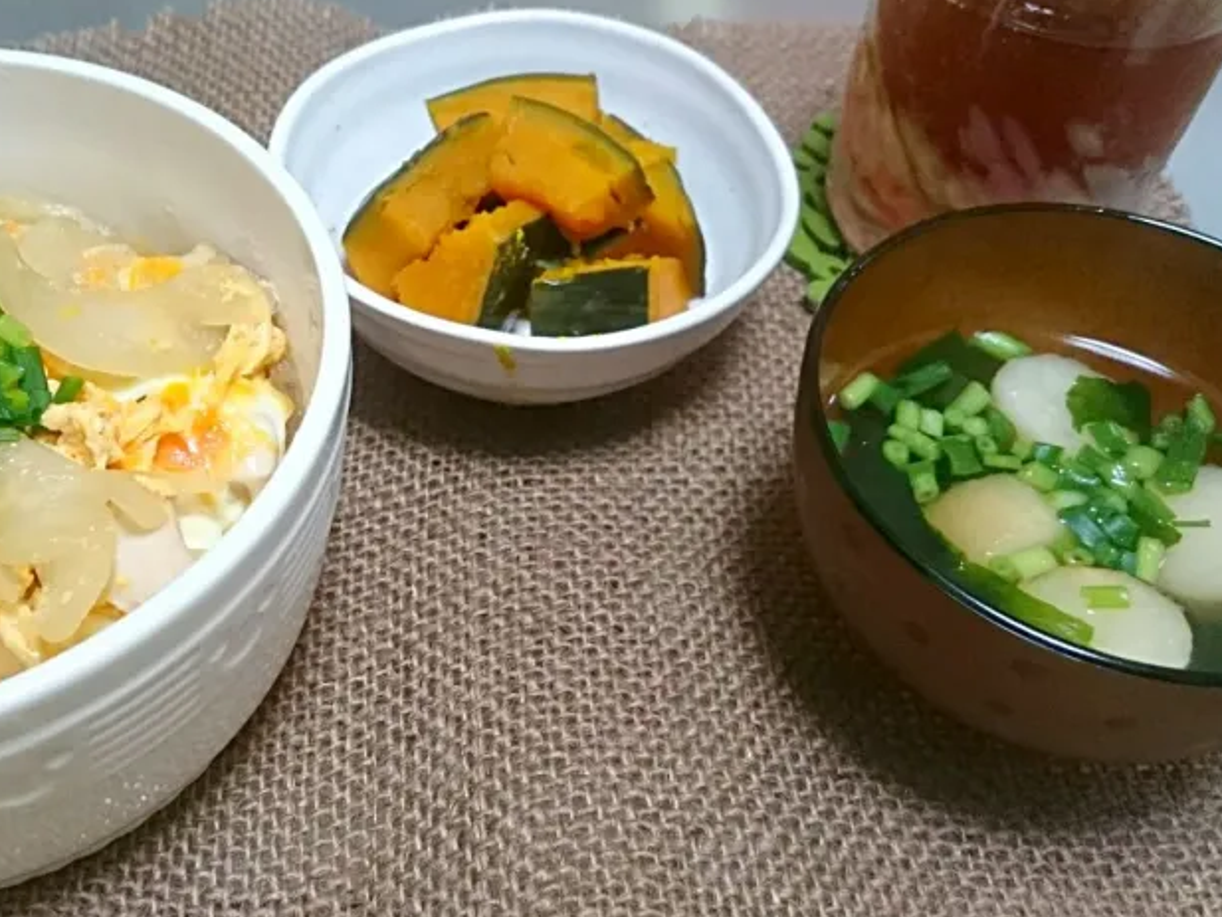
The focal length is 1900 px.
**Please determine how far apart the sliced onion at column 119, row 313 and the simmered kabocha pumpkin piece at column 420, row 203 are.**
88 millimeters

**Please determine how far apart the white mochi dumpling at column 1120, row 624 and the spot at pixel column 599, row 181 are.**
139 millimeters

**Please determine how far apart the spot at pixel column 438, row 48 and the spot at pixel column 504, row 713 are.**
170 millimeters

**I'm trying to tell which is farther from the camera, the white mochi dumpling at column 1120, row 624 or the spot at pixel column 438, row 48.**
the spot at pixel column 438, row 48

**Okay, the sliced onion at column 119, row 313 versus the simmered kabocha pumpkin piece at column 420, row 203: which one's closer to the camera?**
the sliced onion

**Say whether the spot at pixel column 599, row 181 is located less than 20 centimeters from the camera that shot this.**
no

